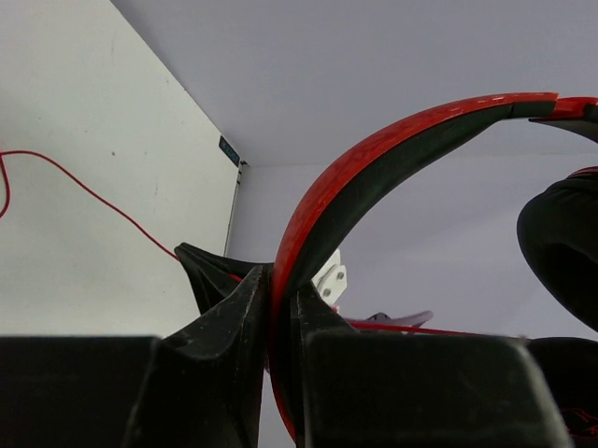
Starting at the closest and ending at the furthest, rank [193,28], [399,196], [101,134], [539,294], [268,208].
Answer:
[101,134] < [193,28] < [539,294] < [399,196] < [268,208]

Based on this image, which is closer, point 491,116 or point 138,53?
point 491,116

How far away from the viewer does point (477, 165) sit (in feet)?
2.796

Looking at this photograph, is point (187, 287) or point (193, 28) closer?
point (193, 28)

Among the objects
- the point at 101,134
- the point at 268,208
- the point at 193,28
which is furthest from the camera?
the point at 268,208

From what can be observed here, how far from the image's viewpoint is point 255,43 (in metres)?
0.619

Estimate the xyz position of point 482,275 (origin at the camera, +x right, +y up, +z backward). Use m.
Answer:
(0.407, -0.103, -0.778)

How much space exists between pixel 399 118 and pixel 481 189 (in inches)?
10.37

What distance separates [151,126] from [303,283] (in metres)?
0.628

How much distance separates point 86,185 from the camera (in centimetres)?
52.5

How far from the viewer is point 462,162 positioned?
0.865 m

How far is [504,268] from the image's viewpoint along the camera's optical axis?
2.527 ft

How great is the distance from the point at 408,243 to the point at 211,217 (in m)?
0.458

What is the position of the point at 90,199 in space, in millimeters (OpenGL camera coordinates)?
(-294, 41, -530)

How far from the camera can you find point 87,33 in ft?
1.715

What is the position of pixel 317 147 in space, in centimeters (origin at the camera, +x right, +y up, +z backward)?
(6.2, 19.7, -90.9)

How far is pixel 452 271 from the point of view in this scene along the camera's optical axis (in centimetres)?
80.0

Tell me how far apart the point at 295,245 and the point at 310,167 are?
894 millimetres

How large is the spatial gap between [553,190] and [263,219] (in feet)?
2.805

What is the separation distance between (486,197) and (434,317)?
297mm

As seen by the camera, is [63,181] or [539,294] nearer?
[63,181]

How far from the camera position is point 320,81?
0.688 metres

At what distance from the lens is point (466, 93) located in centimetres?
66.9
